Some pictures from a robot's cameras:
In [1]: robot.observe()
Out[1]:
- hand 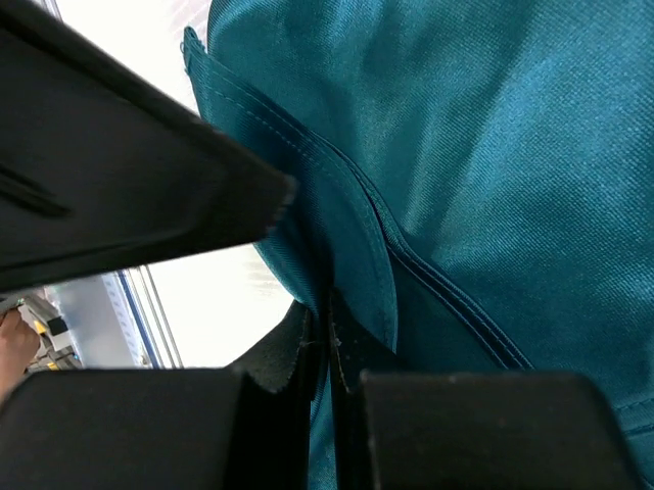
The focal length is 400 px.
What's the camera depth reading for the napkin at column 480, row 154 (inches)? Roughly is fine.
Looks like 4 inches.

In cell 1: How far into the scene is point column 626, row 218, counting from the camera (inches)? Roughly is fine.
3 inches.

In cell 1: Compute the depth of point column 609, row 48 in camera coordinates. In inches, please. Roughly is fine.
Approximately 3 inches.

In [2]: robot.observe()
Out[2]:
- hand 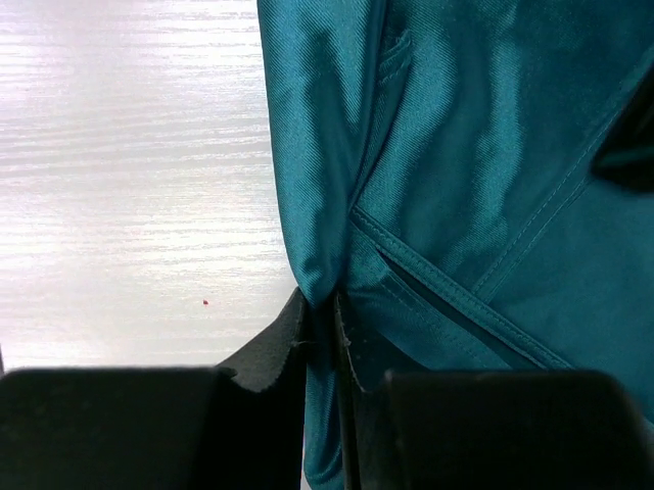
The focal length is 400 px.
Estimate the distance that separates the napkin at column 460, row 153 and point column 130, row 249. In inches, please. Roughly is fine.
5 inches or so.

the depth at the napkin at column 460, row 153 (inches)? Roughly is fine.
Looks like 5 inches.

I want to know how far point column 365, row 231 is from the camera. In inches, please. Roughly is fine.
Point column 365, row 231 sits about 6 inches away.

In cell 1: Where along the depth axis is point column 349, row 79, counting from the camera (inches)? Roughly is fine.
Close to 5 inches.

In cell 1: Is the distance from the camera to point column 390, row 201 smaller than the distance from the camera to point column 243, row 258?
Yes

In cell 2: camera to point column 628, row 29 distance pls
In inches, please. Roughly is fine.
5 inches from the camera.

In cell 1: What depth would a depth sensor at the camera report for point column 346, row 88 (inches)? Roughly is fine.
Around 5 inches.

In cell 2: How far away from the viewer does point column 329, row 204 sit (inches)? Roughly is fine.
It's about 5 inches away.

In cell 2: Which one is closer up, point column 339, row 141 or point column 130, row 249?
The nearer one is point column 339, row 141.

